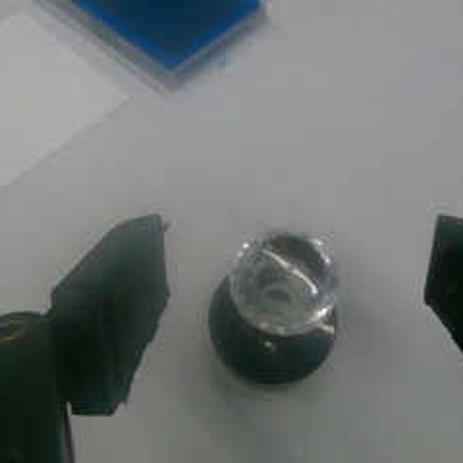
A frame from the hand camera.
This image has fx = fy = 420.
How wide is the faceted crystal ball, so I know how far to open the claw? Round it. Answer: about 3cm
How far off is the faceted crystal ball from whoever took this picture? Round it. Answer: about 14cm
